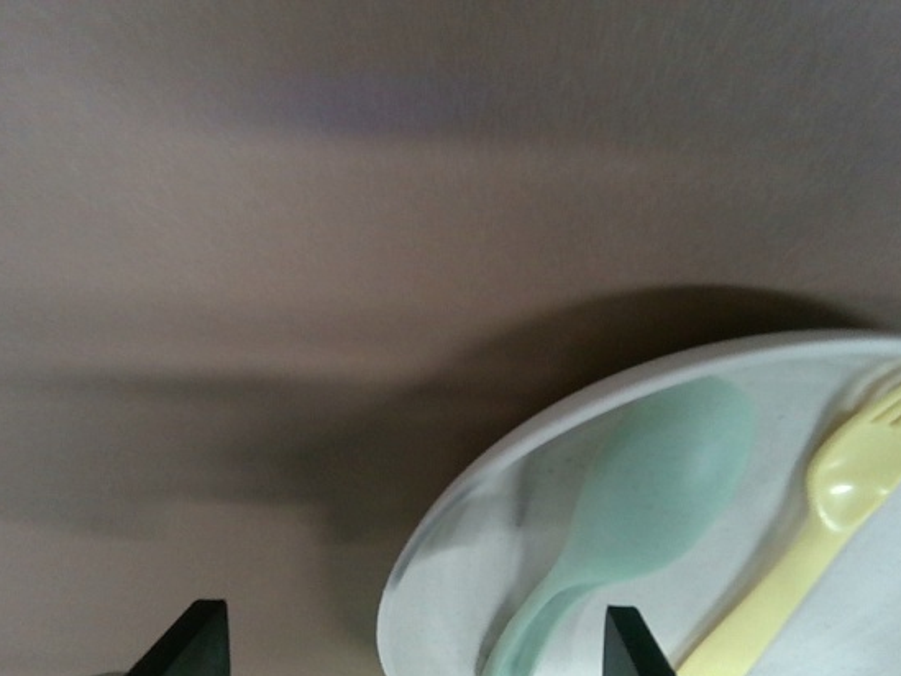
1. Give me the depth of the plate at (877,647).
approximately 223 mm
2. Horizontal alignment with the spoon at (667,471) requires moving which way, left or right?
right
3. aligned with the fork within 50 mm?
no
4. Along the approach vector, what's the offset from the TCP to the fork?
approximately 7 mm
5. Tell me the horizontal and vertical moves to align the end effector with the plate.
159 mm right, then 30 mm down
6. what is distance of the spoon at (667,471) to the camera
approximately 148 mm
